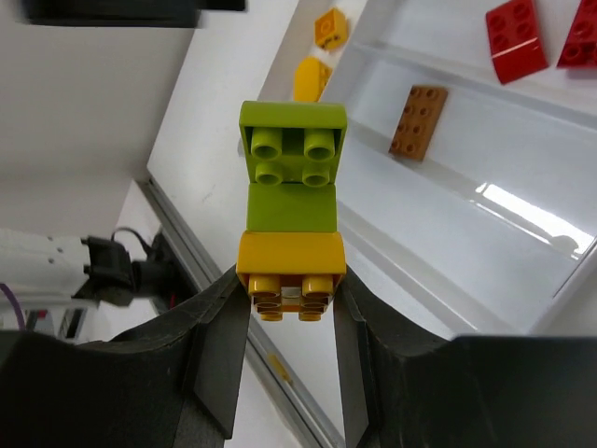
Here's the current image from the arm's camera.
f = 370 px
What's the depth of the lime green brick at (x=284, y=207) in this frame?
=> 12.7 cm
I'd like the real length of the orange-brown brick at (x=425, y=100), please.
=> 6.2 cm
